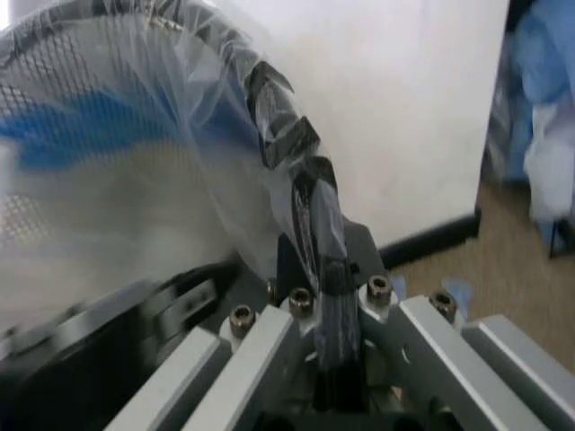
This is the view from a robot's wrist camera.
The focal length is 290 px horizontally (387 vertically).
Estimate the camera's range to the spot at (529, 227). Close to 56.1 centimetres.
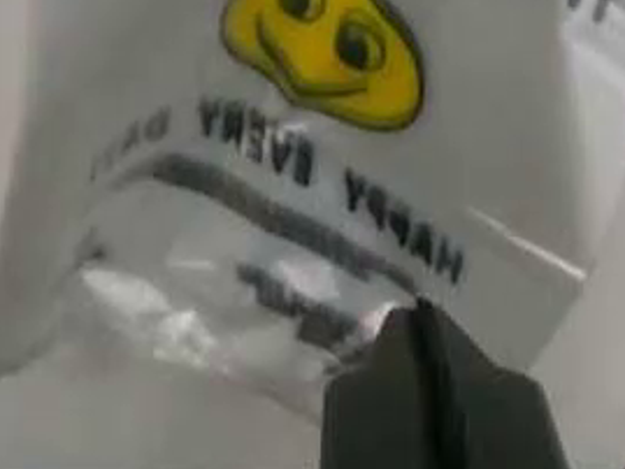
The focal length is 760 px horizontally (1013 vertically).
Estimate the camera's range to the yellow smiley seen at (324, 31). Close to 33.8 centimetres.
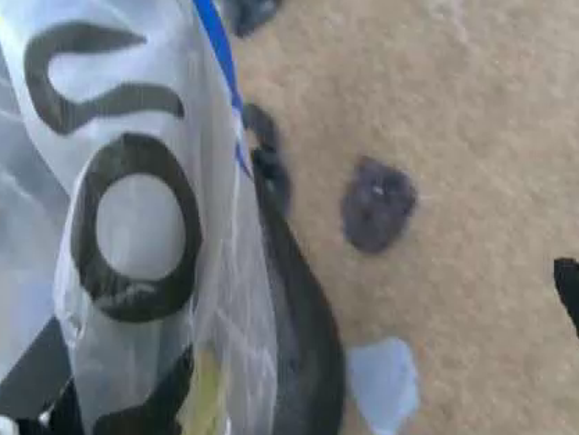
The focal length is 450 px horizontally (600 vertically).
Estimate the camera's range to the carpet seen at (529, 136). Close to 35.2 centimetres.
